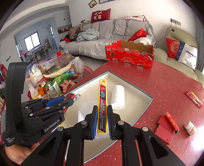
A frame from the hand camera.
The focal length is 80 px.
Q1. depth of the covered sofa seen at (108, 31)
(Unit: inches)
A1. 59.7 in.

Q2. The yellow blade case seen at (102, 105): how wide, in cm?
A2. 1.4 cm.

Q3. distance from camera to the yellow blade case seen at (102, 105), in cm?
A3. 12.0 cm.

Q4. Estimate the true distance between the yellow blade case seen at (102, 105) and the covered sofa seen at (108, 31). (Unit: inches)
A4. 76.2 in.

